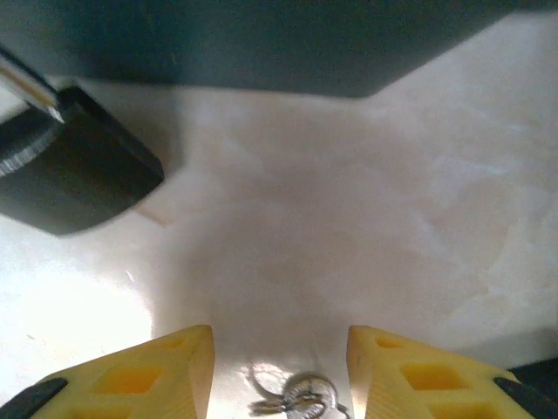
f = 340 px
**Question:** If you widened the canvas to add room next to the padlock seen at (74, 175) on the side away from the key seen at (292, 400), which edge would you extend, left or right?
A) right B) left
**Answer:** B

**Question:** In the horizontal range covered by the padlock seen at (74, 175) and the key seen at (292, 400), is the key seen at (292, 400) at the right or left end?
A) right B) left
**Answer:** A

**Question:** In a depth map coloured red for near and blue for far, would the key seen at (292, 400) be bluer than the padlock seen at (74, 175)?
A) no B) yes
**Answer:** B

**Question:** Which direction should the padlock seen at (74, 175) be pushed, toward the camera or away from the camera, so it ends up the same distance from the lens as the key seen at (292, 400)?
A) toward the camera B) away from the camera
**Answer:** B

